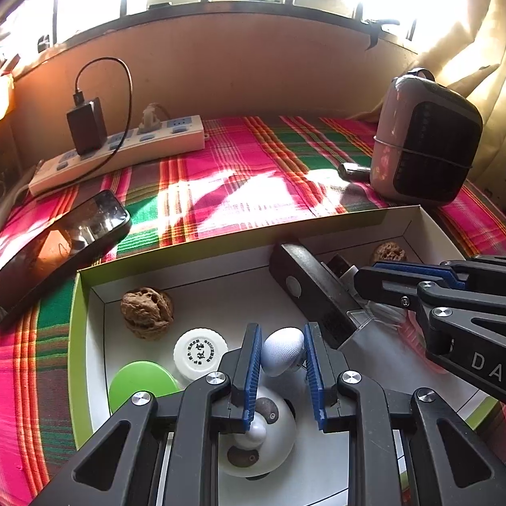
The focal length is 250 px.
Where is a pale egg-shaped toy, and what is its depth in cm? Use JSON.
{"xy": [281, 350], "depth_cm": 10.3}
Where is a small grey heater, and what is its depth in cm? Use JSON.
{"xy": [426, 139], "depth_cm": 17.1}
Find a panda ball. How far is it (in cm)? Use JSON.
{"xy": [257, 440], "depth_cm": 8.2}
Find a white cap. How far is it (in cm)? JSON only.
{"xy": [200, 352], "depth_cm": 10.5}
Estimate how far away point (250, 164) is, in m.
0.249
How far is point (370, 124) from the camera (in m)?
0.416
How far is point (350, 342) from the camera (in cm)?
13.5
